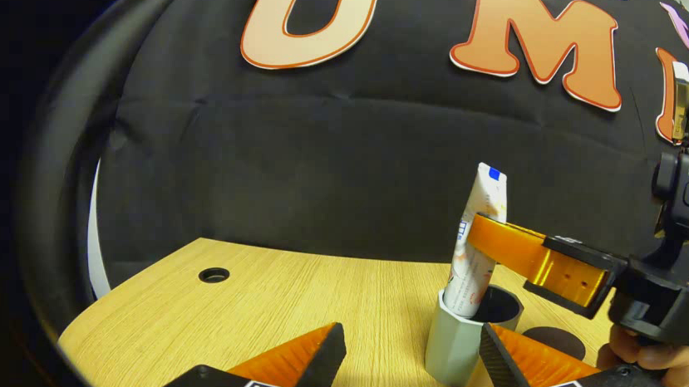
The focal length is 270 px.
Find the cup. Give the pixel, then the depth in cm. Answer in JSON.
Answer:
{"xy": [458, 340], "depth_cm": 17.0}

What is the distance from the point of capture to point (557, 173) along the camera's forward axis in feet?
1.245

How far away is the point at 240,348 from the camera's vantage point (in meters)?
0.241

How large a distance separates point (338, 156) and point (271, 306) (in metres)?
0.293

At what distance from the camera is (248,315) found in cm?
30.6

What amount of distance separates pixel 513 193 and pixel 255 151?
0.486m

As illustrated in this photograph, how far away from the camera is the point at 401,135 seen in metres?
0.425

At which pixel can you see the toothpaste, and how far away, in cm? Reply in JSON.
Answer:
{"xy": [469, 279], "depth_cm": 18.1}

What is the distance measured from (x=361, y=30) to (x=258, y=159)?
0.320 meters

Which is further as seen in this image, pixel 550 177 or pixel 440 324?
pixel 550 177

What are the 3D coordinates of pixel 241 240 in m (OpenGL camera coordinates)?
(-0.231, -0.110, -0.547)

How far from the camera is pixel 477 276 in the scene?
17.9 cm

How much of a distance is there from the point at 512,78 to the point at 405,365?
506 millimetres

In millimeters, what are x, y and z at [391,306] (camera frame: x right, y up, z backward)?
(61, -182, -340)

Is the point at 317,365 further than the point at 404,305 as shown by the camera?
No

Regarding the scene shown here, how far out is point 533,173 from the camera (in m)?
0.392

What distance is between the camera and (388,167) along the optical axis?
0.446 metres

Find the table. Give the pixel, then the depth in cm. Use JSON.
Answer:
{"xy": [250, 315], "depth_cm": 30.8}

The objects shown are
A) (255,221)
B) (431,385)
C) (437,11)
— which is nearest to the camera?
(431,385)

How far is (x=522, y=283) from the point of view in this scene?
370 mm
